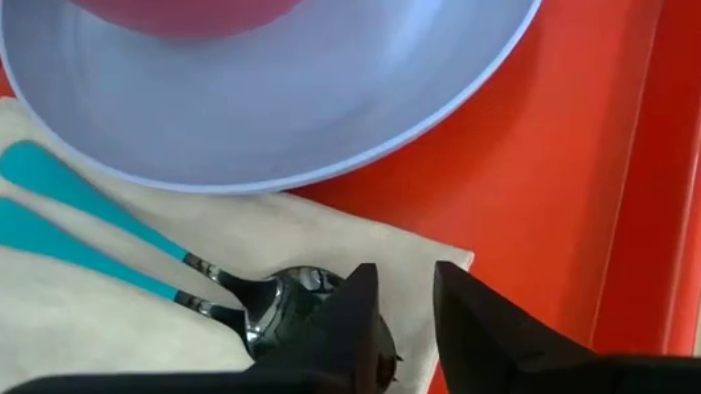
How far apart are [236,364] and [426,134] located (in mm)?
121

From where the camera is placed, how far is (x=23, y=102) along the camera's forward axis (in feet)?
0.60

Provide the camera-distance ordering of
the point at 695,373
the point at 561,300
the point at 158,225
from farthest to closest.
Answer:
the point at 158,225 → the point at 561,300 → the point at 695,373

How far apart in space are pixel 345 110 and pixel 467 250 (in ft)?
0.27

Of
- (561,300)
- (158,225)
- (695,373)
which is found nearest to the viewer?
(695,373)

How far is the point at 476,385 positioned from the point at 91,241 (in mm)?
173

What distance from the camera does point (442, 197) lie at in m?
0.18

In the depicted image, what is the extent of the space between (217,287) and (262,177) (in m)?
0.05

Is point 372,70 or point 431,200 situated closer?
point 431,200

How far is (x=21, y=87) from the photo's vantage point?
0.19 metres

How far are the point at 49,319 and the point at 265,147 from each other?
0.11 metres

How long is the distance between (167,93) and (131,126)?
23mm

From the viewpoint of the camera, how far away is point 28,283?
0.18 m

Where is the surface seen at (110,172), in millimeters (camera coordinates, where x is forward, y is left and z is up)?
(165, 91, 9)

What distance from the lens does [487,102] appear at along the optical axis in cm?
18.9

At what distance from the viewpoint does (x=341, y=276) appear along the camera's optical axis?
0.16 meters

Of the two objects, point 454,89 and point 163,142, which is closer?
point 454,89

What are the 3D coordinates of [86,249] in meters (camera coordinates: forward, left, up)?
(0.183, 0.111, -0.022)

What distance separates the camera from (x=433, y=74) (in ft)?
0.60

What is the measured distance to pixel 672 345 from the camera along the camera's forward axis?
13.0 cm

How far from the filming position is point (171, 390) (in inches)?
1.40

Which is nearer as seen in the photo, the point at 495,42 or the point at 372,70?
the point at 495,42

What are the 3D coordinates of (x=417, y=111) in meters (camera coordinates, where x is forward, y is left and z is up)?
(0.166, -0.026, 0.033)
